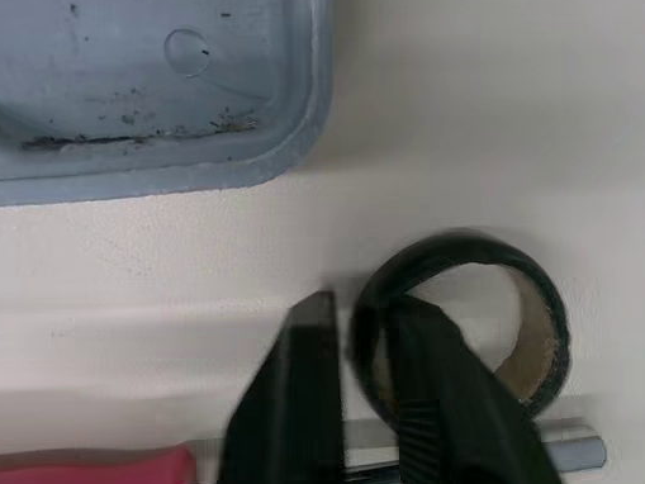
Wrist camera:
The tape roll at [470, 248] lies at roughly 9.3 centimetres from the camera.
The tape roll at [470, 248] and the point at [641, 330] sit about 4.5 centimetres from each other.
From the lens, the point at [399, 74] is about 8.8 centimetres away.
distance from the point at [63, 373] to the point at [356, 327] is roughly 5.9 centimetres
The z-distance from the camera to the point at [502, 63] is 9.0 centimetres.
